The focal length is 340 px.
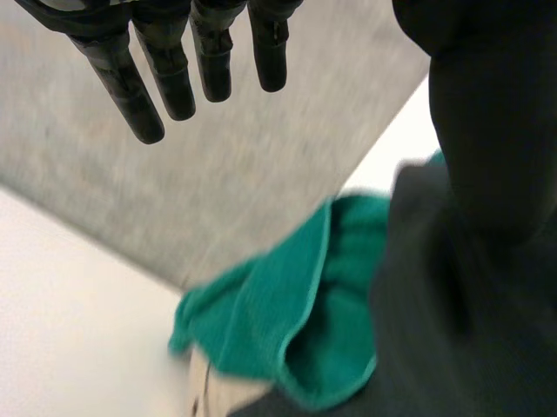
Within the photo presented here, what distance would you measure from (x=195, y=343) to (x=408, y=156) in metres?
0.374

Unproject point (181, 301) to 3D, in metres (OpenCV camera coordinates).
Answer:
(-0.128, 0.118, 0.445)

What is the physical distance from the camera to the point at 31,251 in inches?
20.21

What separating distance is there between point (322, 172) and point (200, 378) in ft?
1.316

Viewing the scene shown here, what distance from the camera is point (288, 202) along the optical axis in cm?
64.0

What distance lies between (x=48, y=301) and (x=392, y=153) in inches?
21.45

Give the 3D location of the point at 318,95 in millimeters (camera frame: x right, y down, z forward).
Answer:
(68, -205, 599)

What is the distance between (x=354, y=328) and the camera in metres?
0.295

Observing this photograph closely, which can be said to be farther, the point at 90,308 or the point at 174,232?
the point at 174,232

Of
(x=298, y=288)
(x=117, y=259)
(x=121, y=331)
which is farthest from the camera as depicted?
(x=117, y=259)

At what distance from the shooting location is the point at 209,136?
596 millimetres

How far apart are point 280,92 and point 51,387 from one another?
529 millimetres

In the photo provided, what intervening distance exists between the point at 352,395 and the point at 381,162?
385 millimetres

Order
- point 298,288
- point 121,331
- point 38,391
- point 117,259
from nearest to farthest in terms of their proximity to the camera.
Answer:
1. point 298,288
2. point 38,391
3. point 121,331
4. point 117,259

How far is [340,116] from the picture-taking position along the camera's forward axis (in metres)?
0.612

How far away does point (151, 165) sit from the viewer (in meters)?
0.597

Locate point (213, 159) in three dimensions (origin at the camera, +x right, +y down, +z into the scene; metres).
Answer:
(-0.116, -0.092, 0.606)

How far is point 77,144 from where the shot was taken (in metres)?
0.574

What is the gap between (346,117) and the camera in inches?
24.17

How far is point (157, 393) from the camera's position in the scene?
444mm

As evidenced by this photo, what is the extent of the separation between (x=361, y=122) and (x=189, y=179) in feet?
1.073

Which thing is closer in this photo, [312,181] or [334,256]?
[334,256]
